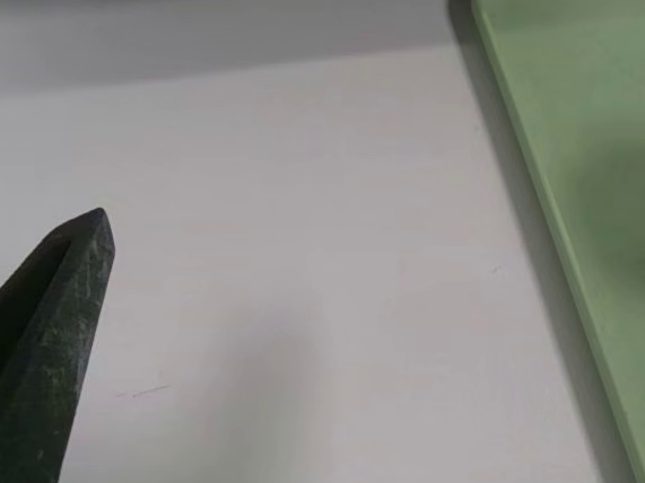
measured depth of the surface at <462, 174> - 11.2 inches.
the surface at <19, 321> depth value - 3.6 inches.
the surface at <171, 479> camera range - 8.9 inches.
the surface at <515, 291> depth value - 10.3 inches.
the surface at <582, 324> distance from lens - 10.1 inches.
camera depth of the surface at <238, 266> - 10.3 inches.
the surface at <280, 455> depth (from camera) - 9.1 inches.
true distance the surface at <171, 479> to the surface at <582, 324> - 5.9 inches.
